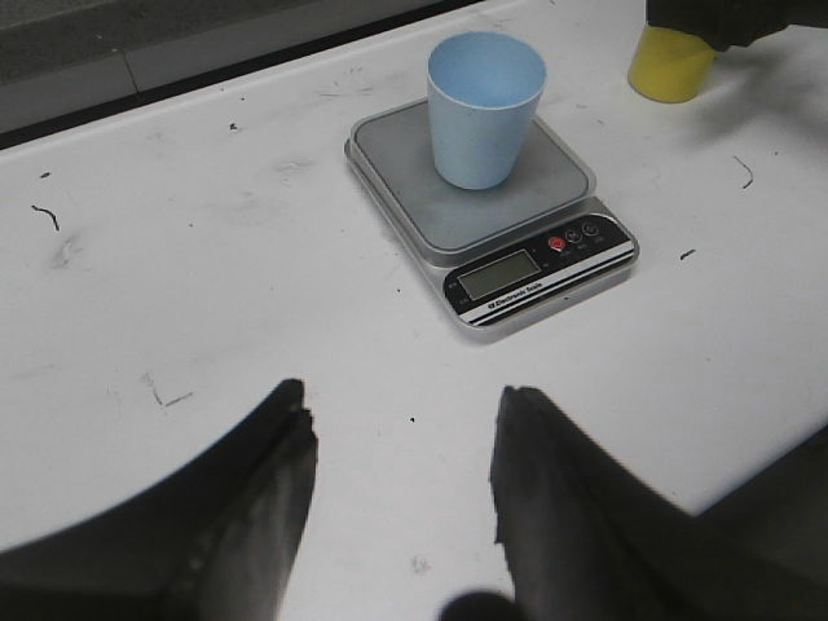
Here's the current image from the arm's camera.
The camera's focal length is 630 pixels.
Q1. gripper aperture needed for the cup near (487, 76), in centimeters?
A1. 6.7 cm

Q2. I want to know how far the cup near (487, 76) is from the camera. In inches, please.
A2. 17.0 in

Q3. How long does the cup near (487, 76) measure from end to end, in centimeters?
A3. 10.1 cm

